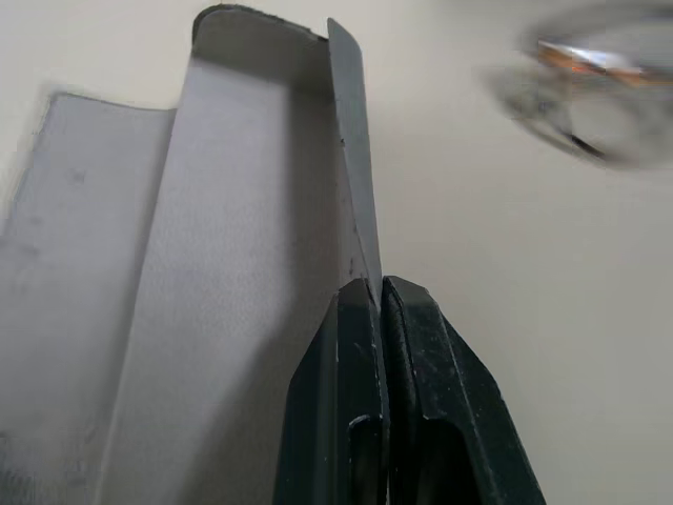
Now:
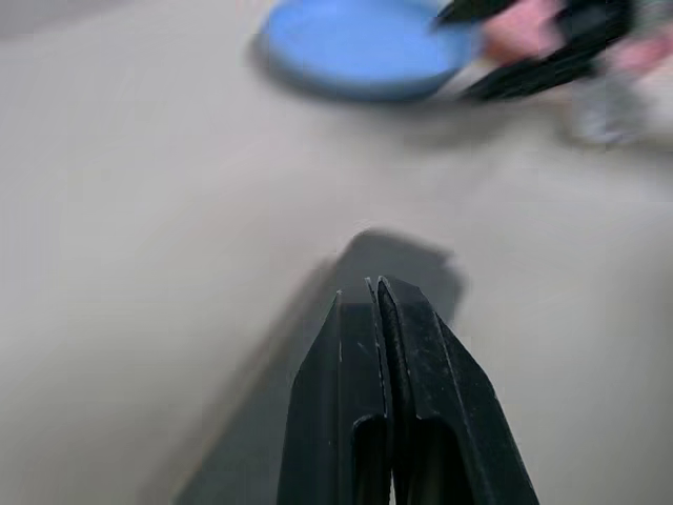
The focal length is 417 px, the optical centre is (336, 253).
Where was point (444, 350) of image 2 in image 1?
on the gripper
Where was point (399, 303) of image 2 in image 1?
on the gripper
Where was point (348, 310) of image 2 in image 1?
on the gripper
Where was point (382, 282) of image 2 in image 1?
on the gripper
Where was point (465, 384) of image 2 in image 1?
on the gripper
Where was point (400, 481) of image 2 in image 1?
on the gripper
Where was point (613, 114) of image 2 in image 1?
out of view
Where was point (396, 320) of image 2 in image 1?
on the gripper
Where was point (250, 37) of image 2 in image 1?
out of view
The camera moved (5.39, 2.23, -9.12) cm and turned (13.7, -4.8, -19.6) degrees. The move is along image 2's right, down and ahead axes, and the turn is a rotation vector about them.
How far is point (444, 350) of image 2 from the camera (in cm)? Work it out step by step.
In image 1: it moves with the camera, so can't triangulate
Depth by eye ~ 6.7 cm
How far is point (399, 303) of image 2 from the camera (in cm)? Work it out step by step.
In image 1: it moves with the camera, so can't triangulate
Depth by eye ~ 7.5 cm
